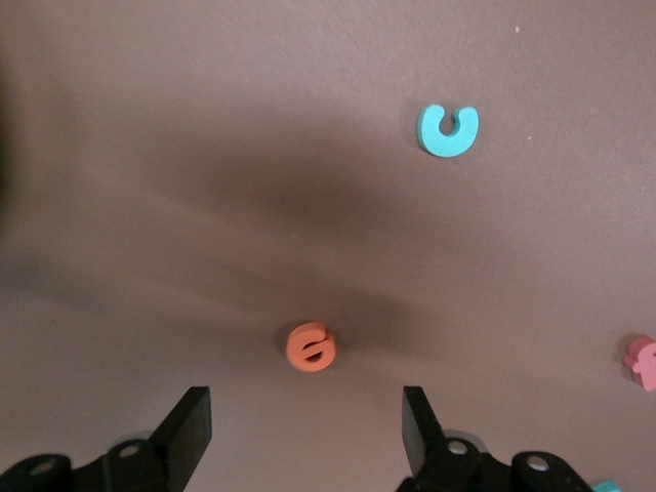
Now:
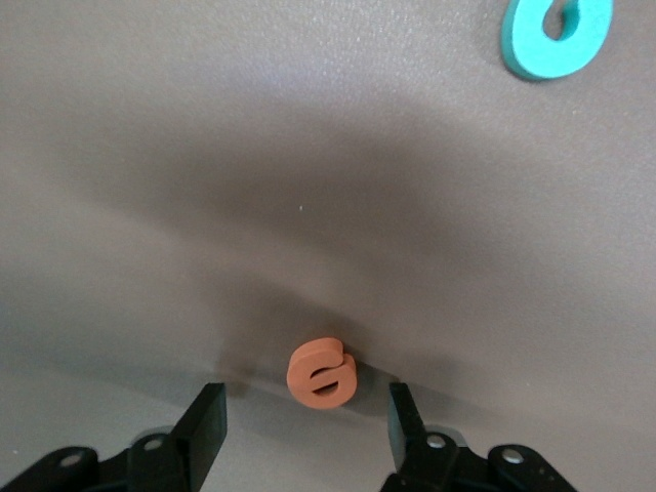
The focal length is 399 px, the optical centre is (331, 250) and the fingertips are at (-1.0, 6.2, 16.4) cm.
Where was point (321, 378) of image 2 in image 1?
[310, 349]
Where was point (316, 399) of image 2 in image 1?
[307, 364]
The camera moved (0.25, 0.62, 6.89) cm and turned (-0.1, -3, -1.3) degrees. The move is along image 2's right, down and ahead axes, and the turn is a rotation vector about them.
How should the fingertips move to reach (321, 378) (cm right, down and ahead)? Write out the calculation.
Same point in image 1: (310, 349)
Lens distortion: small
Without the rotation = (310, 349) rotated by (0.1, 3, 1.3) degrees = (329, 348)
Disparity in y = 348 - 378 = -30 px
Pixels from centre = 348 - 250 = 98 px
Depth = (focal length * move down - pixels from centre * move ahead) / disparity = (399 * 0.62 - 98 * 6.89) / (-30) = (247.38 - 675.22) / (-30) = -427.84 / (-30) = 14.3 cm
Right of the camera = (x - centre x) * depth / focal length = (321 - 331) * 14.3 / 399 = -0.4 cm
Down from the camera = (y - centre y) * depth / focal length = (378 - 250) * 14.3 / 399 = 4.6 cm
Offset = (right, down, depth) - fingertips = (-0.4, 4.6, 14.3) - (-1.0, 6.2, 16.4) = (0.6, -1.6, -2.1) cm
Between the fingers? maybe
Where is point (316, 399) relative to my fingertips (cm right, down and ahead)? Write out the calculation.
Same point in image 1: (307, 364)
Lens distortion: small
Without the rotation = (307, 364) rotated by (0.1, 3, 1.3) degrees = (325, 363)
Disparity in y = 363 - 399 = -36 px
Pixels from centre = 363 - 250 = 113 px
Depth = (focal length * move down - pixels from centre * move ahead) / disparity = (399 * 0.62 - 113 * 6.89) / (-36) = (247.38 - 778.57) / (-36) = -531.19 / (-36) = 14.8 cm
Right of the camera = (x - centre x) * depth / focal length = (316 - 331) * 14.8 / 399 = -0.6 cm
Down from the camera = (y - centre y) * depth / focal length = (399 - 250) * 14.8 / 399 = 5.5 cm
Offset = (right, down, depth) - fingertips = (-0.6, 5.5, 14.8) - (-1.0, 6.2, 16.4) = (0.4, -0.7, -1.6) cm
Between the fingers? yes
